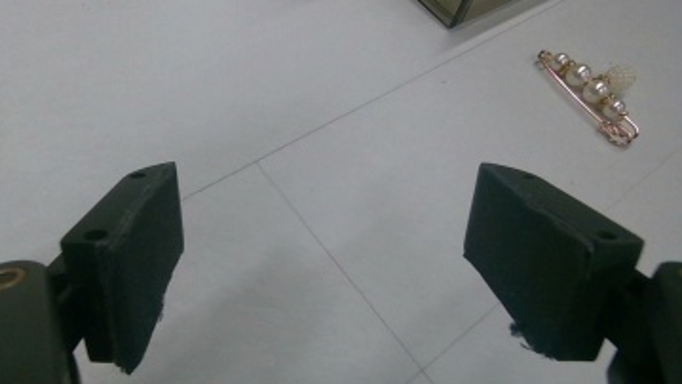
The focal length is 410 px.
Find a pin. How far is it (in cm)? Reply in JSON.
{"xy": [595, 90], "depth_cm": 17.8}
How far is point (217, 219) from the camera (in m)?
0.14
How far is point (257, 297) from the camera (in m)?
0.13
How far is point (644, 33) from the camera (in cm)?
21.1
